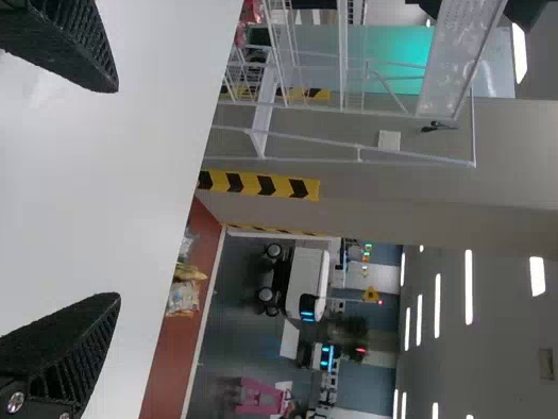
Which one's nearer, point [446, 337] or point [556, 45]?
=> Point [556, 45].
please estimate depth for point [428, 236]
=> 8.8ft.
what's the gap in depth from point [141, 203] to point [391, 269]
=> 32.5ft.
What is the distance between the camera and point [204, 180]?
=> 8.2ft.
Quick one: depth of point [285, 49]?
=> 7.1ft.
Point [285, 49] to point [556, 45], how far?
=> 10.5ft.
